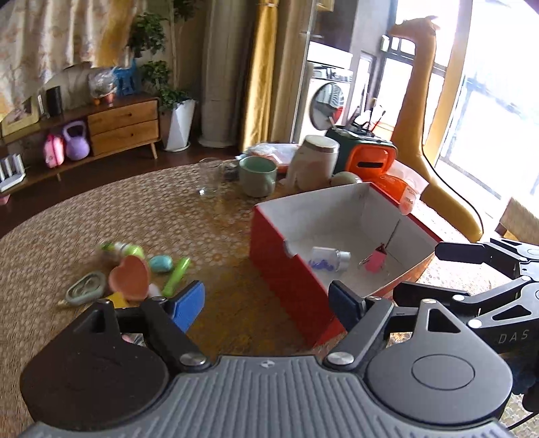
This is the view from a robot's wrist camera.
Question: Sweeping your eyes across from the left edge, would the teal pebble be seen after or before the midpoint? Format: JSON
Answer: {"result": "before"}

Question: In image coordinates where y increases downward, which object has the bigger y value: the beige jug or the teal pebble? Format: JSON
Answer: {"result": "the teal pebble"}

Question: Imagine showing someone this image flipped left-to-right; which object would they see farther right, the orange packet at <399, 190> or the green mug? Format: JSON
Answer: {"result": "the green mug"}

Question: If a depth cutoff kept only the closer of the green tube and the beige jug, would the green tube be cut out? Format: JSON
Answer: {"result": "no"}

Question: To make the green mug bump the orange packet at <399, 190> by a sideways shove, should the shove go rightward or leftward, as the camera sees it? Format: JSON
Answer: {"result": "rightward"}

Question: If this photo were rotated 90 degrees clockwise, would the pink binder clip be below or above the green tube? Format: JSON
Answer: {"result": "below"}

